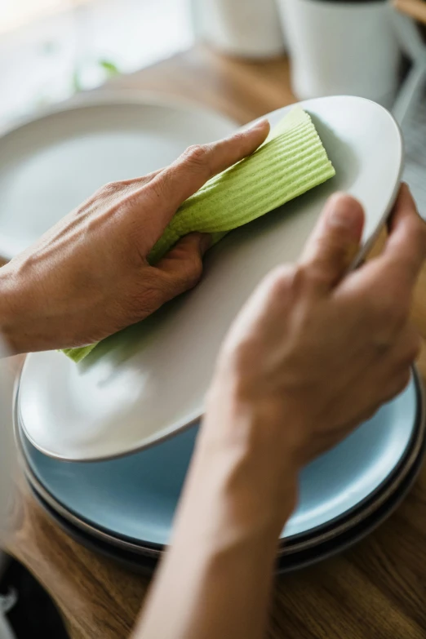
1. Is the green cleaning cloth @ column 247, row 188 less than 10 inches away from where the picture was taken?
nope
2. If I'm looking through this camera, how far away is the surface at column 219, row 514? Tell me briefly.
17.8 inches from the camera.
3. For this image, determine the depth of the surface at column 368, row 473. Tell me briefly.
It's about 23.8 inches away.
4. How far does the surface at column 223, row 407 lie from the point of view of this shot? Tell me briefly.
18.5 inches, roughly.
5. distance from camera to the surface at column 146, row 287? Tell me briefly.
Somewhere near 23.4 inches.
